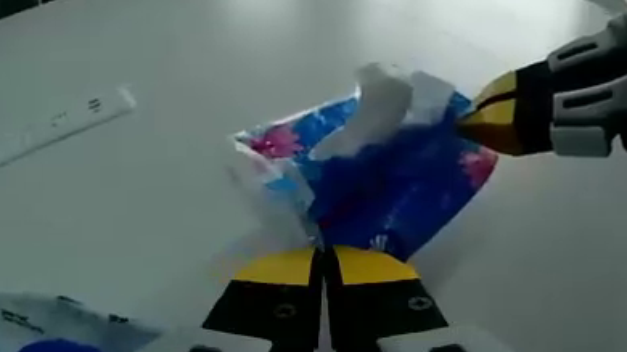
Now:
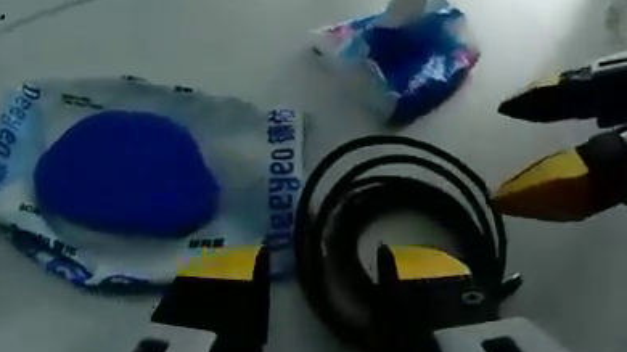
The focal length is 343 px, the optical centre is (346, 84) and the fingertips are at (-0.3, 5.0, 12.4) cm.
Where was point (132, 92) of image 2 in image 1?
[66, 317]
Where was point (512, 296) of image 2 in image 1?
out of view
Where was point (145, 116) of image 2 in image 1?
out of view
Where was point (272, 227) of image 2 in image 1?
out of view
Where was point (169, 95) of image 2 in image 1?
[102, 325]
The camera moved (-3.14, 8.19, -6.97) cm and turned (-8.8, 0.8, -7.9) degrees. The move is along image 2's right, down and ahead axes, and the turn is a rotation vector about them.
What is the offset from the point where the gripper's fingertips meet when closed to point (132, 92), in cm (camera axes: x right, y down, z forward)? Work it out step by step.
Match in image 1: (66, 317)
Lens distortion: too large to triangulate
Estimated depth ~ 19.0 cm
Right of the camera ~ -13.7 cm
Down from the camera ~ 0.5 cm
Offset = (right, down, depth) - fingertips = (-13.7, 0.5, 19.0) - (-0.3, 5.0, 12.4) = (-13.4, -4.5, 6.6) cm
If I closed now, would that point be between the fingertips? no
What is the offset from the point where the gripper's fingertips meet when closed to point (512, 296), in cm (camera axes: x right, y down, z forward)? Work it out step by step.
Match in image 1: out of view, so can't triangulate
Estimated depth ~ 15.5 cm
Right of the camera ~ 9.7 cm
Down from the camera ~ 12.4 cm
Offset = (right, down, depth) - fingertips = (9.7, 12.4, 15.5) - (-0.3, 5.0, 12.4) = (10.0, 7.4, 3.1) cm
If I closed now, would that point be between the fingertips? no
